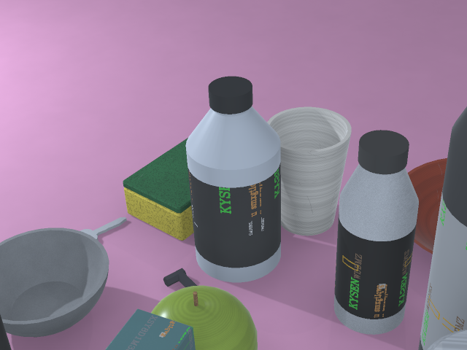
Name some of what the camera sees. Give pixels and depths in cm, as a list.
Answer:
- bowl (49,280): 56.2 cm

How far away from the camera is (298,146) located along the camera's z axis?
0.608 m

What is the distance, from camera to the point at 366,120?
2.435ft

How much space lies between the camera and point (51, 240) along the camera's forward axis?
0.563 m

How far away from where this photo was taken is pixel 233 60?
863 millimetres

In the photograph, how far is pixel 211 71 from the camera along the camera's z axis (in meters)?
0.843

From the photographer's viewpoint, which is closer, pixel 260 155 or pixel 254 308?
pixel 260 155

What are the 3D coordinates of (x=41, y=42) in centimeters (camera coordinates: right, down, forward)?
(-24.0, -16.6, 92.7)

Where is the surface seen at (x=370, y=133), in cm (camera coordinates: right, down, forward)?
(8.5, -2.6, 45.9)

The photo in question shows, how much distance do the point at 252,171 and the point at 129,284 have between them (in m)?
0.139

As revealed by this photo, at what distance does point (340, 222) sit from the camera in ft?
1.573

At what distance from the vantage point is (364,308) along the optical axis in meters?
0.498

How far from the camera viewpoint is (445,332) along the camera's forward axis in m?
0.414

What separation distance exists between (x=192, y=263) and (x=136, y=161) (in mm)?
158

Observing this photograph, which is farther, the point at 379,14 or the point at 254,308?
the point at 379,14

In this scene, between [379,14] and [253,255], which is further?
[379,14]

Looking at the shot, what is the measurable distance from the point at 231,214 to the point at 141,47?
44.0 centimetres

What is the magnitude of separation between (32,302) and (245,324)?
18.2 centimetres
